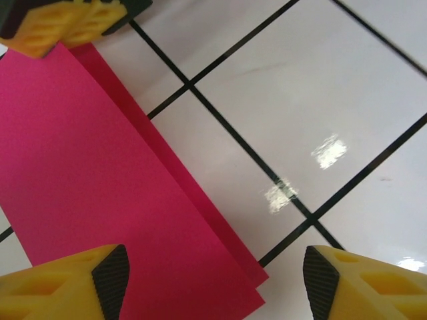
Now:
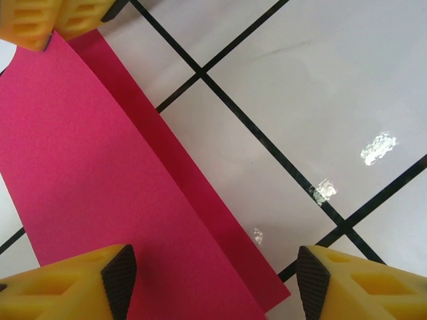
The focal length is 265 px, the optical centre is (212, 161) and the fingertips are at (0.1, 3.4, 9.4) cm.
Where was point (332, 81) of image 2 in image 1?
[300, 97]
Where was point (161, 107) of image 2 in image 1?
[152, 114]
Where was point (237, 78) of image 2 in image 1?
[222, 90]
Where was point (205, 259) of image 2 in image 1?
[199, 249]
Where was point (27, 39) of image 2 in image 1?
[30, 48]
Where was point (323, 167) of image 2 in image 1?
[291, 167]
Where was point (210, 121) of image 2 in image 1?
[197, 127]
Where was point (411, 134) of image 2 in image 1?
[359, 143]
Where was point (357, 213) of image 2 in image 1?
[322, 208]
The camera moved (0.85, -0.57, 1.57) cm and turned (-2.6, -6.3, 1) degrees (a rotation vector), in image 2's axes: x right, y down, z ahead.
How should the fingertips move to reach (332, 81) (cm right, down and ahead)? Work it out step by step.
Match in image 1: (300, 97)
Lens distortion: small
Corrected for the turn = (300, 97) rotated by (2.6, 6.3, -1) degrees = (334, 79)
Parallax in x = 334 - 332 = 2 px, too small to triangulate
Estimated depth ≈ 12.1 cm
Right of the camera = (x - centre x) · depth / focal length = (332 - 212) · 12.1 / 265 = 5.5 cm
Down from the camera = (y - centre y) · depth / focal length = (81 - 161) · 12.1 / 265 = -3.7 cm
Offset = (right, down, depth) - fingertips = (5.5, -3.7, 12.1) - (0.1, 3.4, 9.4) = (5.4, -7.1, 2.7) cm
Would the fingertips close on that exact spot? no
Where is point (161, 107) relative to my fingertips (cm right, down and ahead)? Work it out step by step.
Match in image 1: (152, 114)
Lens distortion: small
Corrected for the turn = (152, 114) rotated by (2.6, 6.3, -1) degrees = (181, 103)
Parallax in x = 181 - 161 = 20 px
Pixels from centre = 181 - 212 = -31 px
Depth = (focal length · move right - pixels from centre · move ahead) / parallax = (265 · 0.85 - (-31) · 1.57) / 20 = (225.25 - (-48.67)) / 20 = 273.92 / 20 = 13.7 cm
Right of the camera = (x - centre x) · depth / focal length = (161 - 212) · 13.7 / 265 = -2.6 cm
Down from the camera = (y - centre y) · depth / focal length = (107 - 161) · 13.7 / 265 = -2.8 cm
Offset = (right, down, depth) - fingertips = (-2.6, -2.8, 13.7) - (0.1, 3.4, 9.4) = (-2.7, -6.2, 4.3) cm
Would the fingertips close on that exact spot? no
